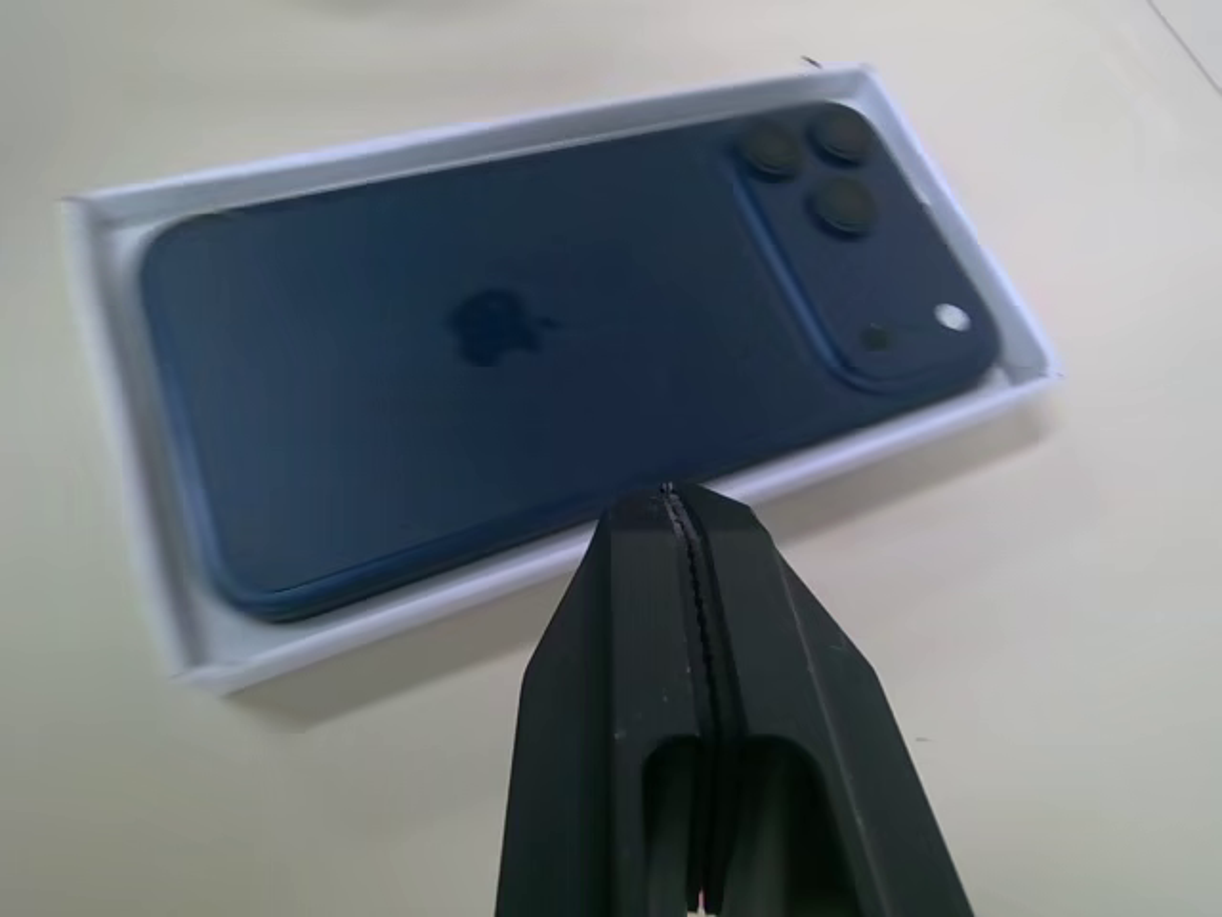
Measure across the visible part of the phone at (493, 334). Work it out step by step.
Real size ~ 16.6 cm
Opposite edges: (173, 442), (916, 194)
Size in the image = sqrt((916 - 173)**2 + (442 - 194)**2) = 783 px
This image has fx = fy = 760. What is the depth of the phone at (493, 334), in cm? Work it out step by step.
Depth = focal length * real size / size in the image = 760 * 16.6 / 783 = 16.1 cm
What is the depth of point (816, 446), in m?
0.155
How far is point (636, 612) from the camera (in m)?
0.068
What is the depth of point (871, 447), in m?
0.160
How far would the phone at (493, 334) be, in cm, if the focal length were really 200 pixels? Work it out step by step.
Depth = focal length * real size / size in the image = 200 * 16.6 / 783 = 4.2 cm
